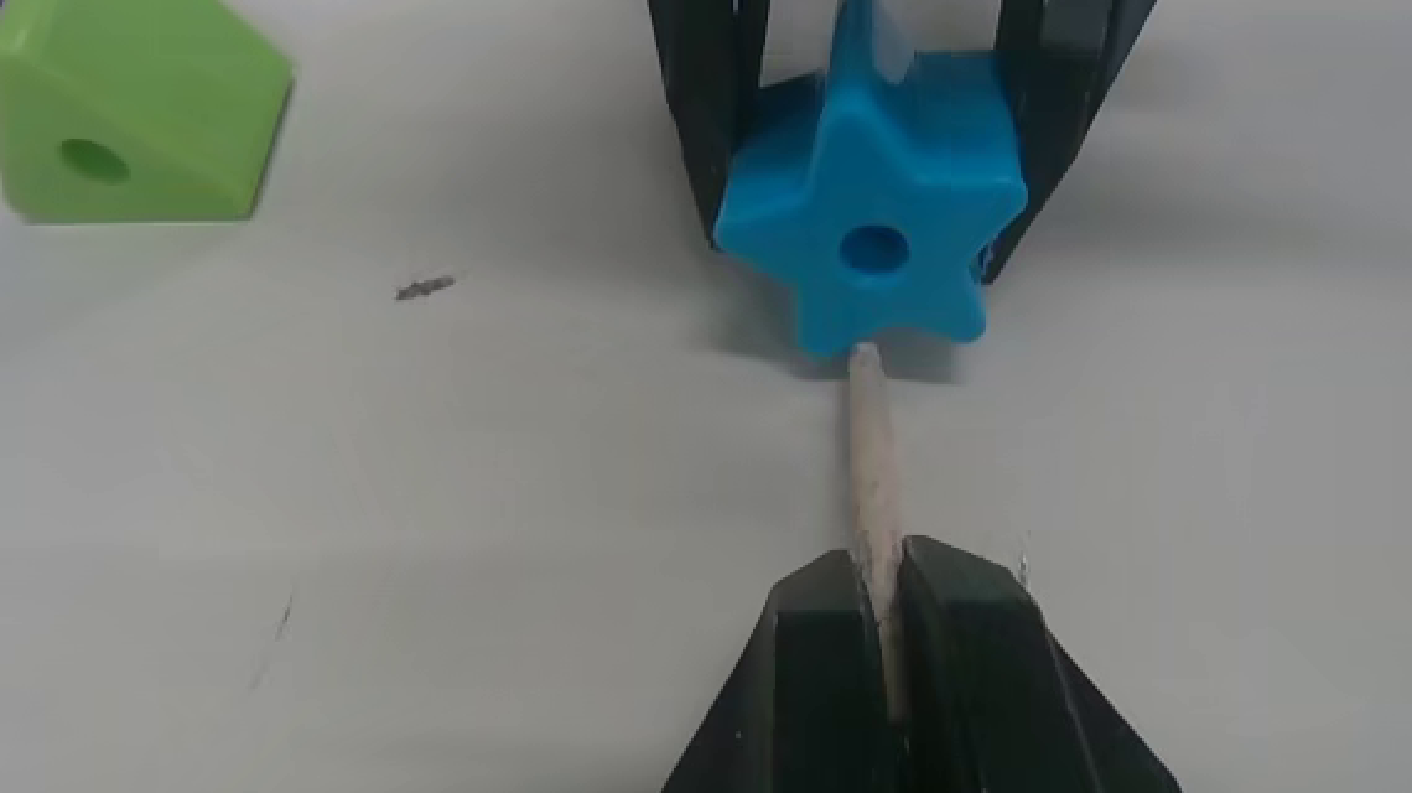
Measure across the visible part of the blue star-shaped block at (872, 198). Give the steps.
Actual span ~ 3.5 cm
Edges: (821, 354), (920, 56)
Apparent span = sqrt((920 - 821)**2 + (354 - 56)**2) = 314 px
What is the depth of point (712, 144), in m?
0.109
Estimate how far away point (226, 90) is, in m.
0.127
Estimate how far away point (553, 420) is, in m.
0.113
